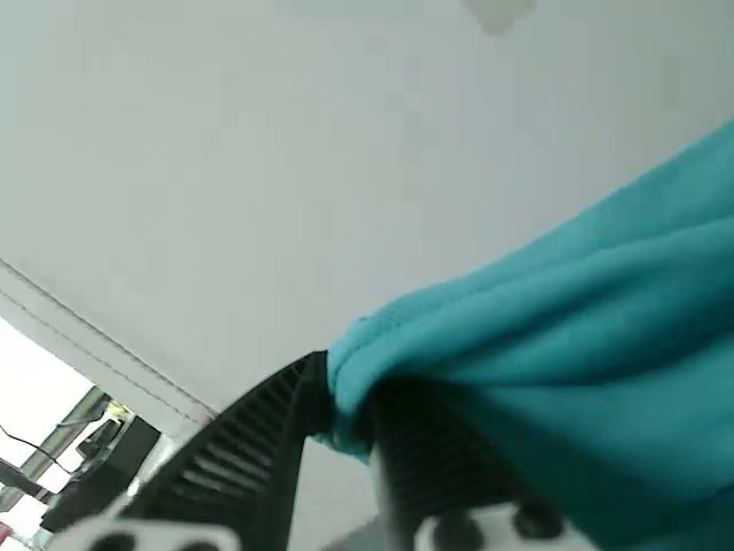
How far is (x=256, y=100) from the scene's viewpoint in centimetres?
44.8

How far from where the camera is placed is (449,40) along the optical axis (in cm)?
39.9

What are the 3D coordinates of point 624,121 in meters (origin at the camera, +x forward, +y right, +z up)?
(0.394, 0.197, 0.118)

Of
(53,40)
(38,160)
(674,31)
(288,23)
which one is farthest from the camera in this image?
(38,160)

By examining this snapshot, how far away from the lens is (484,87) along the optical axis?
405mm

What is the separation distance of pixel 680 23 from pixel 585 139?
96 mm

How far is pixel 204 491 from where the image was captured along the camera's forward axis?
85mm

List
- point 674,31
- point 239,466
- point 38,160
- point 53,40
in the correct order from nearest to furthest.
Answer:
point 239,466 < point 674,31 < point 53,40 < point 38,160

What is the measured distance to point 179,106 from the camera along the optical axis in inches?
18.26

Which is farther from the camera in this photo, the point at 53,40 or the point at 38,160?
the point at 38,160

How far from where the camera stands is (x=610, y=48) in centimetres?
37.8

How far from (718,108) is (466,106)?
0.594ft

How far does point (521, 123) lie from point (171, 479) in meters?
0.390

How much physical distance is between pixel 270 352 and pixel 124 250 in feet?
0.599

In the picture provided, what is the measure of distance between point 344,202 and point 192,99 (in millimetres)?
162

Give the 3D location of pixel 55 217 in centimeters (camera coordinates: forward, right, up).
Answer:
(53.6, -31.9, 6.1)

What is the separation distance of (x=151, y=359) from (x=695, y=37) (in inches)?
22.93

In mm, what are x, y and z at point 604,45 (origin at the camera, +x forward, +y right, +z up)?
(378, 174, 168)

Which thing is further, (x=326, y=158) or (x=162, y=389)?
(x=162, y=389)

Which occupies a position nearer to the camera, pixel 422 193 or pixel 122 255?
pixel 422 193

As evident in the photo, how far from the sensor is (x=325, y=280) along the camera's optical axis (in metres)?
0.499

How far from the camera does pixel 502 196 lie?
43.4 centimetres

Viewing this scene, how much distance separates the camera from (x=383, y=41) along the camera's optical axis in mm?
408
